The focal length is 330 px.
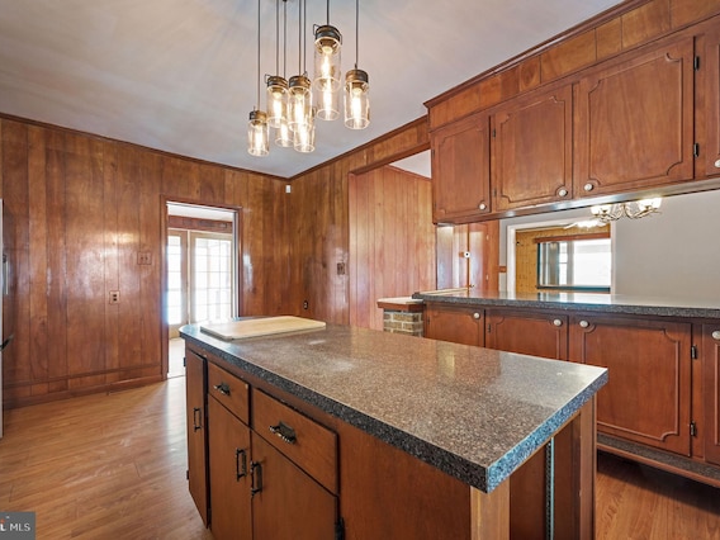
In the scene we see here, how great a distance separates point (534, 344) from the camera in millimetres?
2042

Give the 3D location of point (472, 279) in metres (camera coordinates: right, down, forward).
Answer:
(1.88, 0.16, 5.64)

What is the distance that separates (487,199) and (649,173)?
898mm

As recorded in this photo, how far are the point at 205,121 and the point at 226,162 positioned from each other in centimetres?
110

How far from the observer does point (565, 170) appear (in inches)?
82.6

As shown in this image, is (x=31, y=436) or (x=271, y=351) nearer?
(x=271, y=351)

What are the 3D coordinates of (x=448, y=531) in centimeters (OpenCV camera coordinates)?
(14, 41, 52)

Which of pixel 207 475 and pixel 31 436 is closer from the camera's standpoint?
pixel 207 475

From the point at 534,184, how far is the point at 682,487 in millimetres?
1840

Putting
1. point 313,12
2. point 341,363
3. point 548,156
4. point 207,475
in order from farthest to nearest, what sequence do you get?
point 548,156
point 313,12
point 207,475
point 341,363

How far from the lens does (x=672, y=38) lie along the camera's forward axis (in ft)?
5.60

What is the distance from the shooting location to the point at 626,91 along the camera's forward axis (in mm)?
1853

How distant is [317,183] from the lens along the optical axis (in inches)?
168

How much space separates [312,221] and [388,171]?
3.86ft

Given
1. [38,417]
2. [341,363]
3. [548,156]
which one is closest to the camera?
[341,363]

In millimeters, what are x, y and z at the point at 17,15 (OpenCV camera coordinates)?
(-1843, -1363, 1749)

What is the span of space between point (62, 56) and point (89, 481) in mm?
2587

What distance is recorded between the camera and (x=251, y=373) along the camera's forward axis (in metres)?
0.95

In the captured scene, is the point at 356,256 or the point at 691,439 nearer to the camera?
the point at 691,439

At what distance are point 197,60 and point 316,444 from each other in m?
2.44

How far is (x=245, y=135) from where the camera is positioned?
10.8 ft

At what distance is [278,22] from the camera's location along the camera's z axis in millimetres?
1835

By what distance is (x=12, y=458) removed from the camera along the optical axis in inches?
81.6
